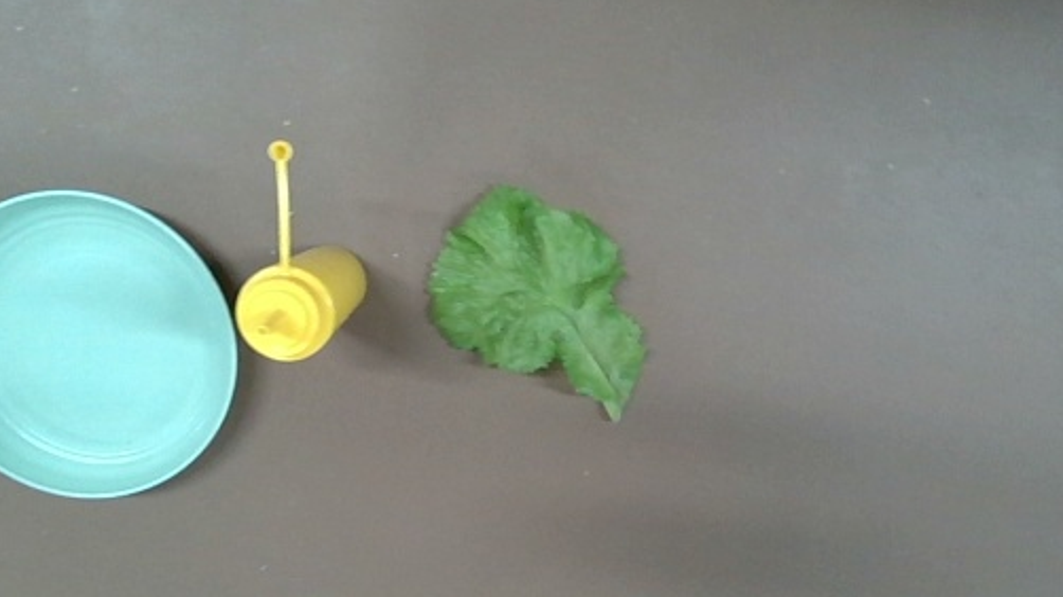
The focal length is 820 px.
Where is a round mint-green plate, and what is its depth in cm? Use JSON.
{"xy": [75, 324], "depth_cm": 53.0}
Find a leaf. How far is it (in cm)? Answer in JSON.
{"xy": [526, 276], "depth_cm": 51.2}
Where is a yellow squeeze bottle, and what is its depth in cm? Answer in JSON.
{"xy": [295, 303], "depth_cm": 38.4}
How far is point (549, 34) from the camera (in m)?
0.506
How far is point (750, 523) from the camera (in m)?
0.570
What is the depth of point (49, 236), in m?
0.515
